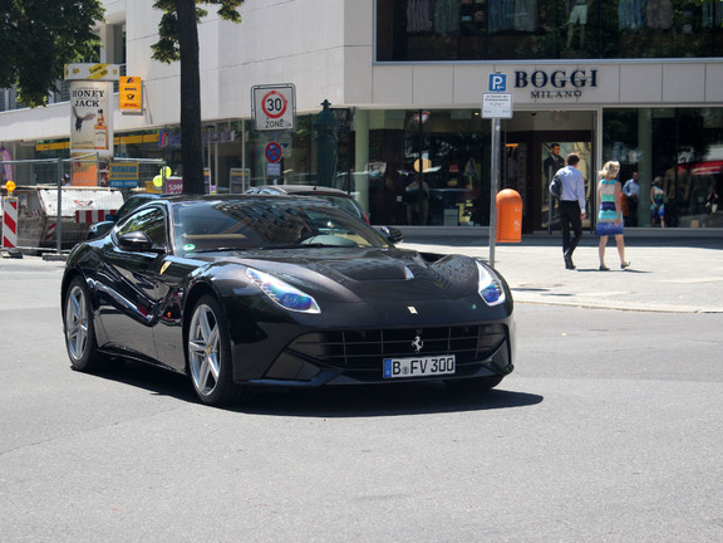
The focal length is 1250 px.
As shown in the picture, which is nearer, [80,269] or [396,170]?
[80,269]

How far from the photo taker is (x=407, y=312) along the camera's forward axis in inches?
285

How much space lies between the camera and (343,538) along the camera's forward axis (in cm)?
465

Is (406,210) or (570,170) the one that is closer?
(570,170)

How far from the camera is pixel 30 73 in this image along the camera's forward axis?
4044 cm

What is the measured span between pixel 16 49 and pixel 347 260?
34093 mm

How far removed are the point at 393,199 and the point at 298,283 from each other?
25.3m

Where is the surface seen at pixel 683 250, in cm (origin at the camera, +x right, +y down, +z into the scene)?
(679, -44, 2643)

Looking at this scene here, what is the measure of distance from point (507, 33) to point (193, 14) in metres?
8.51

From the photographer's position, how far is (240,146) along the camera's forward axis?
128ft

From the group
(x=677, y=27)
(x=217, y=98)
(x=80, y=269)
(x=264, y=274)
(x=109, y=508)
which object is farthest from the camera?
(x=217, y=98)

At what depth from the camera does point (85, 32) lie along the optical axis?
41.9 m

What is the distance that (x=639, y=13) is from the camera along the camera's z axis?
30880 millimetres

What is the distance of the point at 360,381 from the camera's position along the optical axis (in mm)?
7238

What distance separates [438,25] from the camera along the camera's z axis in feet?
103

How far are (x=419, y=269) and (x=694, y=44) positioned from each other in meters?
24.8

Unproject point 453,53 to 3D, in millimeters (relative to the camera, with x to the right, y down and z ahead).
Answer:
(2315, -5465, 31413)

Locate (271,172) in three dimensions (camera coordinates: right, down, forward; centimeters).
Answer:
(-165, -181, 2304)

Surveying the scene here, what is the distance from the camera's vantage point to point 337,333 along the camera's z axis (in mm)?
7168

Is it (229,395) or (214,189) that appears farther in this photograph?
(214,189)

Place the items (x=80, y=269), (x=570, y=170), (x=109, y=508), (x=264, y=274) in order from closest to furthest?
(x=109, y=508), (x=264, y=274), (x=80, y=269), (x=570, y=170)

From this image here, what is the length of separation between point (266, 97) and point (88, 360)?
13.1m

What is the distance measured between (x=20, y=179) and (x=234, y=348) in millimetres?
22044
